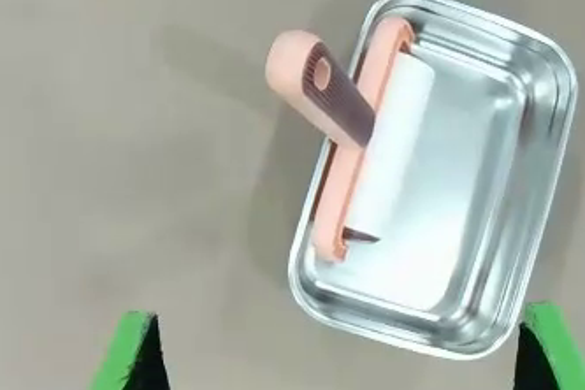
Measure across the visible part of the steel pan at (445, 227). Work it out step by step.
True size ~ 12.9 cm
Edges: (323, 142), (550, 210)
Size in the image = sqrt((550 - 323)**2 + (210 - 142)**2) = 237 px
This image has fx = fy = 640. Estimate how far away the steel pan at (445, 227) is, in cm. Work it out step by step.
Distance = focal length * true size / size in the image = 640 * 12.9 / 237 = 34.8 cm
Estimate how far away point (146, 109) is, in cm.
36.9
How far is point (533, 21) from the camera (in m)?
0.403
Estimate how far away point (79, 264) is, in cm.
35.6
